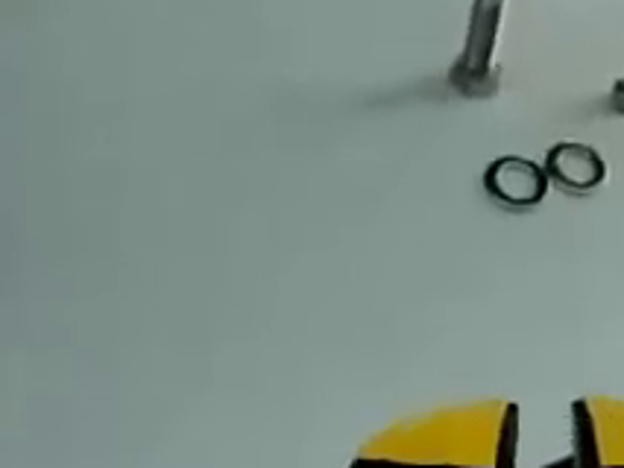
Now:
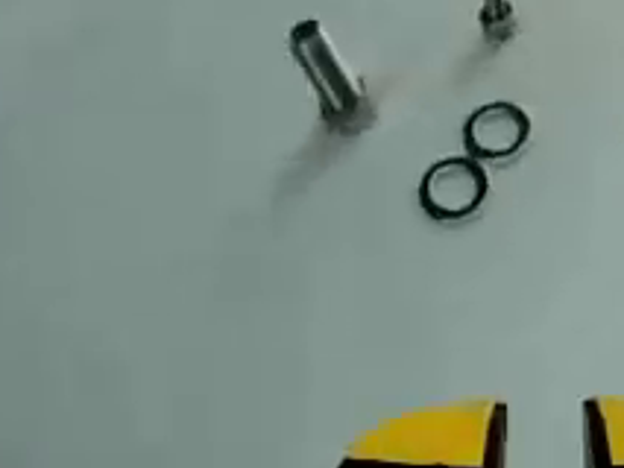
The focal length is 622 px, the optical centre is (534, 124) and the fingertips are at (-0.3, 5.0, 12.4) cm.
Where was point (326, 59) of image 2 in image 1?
[492, 25]
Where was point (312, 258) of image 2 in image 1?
[371, 155]
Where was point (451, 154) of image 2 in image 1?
[531, 158]
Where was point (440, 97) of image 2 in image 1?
[548, 117]
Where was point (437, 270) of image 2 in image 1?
[466, 238]
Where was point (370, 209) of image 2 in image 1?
[440, 157]
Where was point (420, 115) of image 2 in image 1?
[524, 119]
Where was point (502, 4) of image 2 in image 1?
out of view
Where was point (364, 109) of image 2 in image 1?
[490, 83]
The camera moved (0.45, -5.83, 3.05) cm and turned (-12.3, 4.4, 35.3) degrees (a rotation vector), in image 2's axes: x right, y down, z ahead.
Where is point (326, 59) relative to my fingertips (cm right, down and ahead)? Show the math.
Match in image 1: (492, 25)
Lens distortion: small
Corrected for the turn = (492, 25) rotated by (12.3, -4.4, -35.3) degrees = (349, -51)
Shift in y = -51 - 59 = -110 px
Pixels from centre = -51 - 124 = -175 px
Depth = (focal length * move down - pixels from centre * move ahead) / shift = (622 * (-5.83) - (-175) * 3.05) / (-110) = (-3626.26 - (-533.75)) / (-110) = -3092.51 / (-110) = 28.1 cm
Right of the camera ≈ -9.9 cm
Down from the camera ≈ -3.1 cm
Offset = (right, down, depth) - fingertips = (-9.9, -3.1, 28.1) - (-0.3, 5.0, 12.4) = (-9.6, -8.1, 15.7) cm
If I closed now, would that point be between the fingertips? no
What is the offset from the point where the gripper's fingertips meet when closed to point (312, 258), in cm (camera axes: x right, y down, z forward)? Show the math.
Match in image 1: (371, 155)
Lens distortion: large, but it has little effect on this depth
Corrected for the turn = (371, 155) rotated by (12.3, -4.4, -35.3) degrees = (331, 134)
Shift in y = 134 - 258 = -124 px
Pixels from centre = 134 - 124 = 10 px
Depth = (focal length * move down - pixels from centre * move ahead) / shift = (622 * (-5.83) - 10 * 3.05) / (-124) = (-3626.26 - 30.5) / (-124) = -3656.76 / (-124) = 29.5 cm
Right of the camera ≈ -11.3 cm
Down from the camera ≈ 6.8 cm
Offset = (right, down, depth) - fingertips = (-11.3, 6.8, 29.5) - (-0.3, 5.0, 12.4) = (-11.0, 1.8, 17.1) cm
If I closed now, would that point be between the fingertips? no
